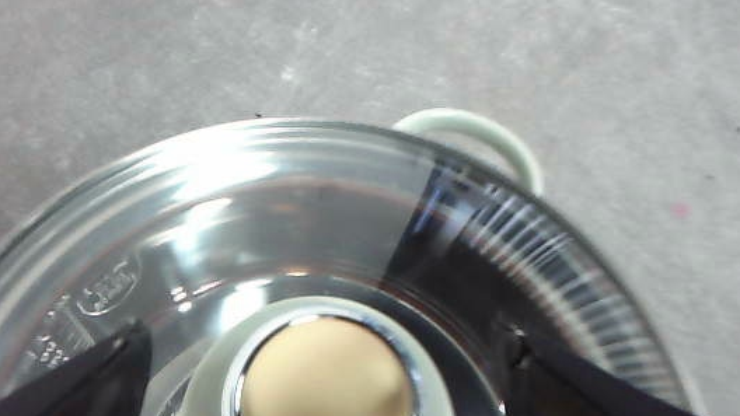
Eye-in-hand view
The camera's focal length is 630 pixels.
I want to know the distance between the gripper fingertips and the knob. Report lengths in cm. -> 1.6
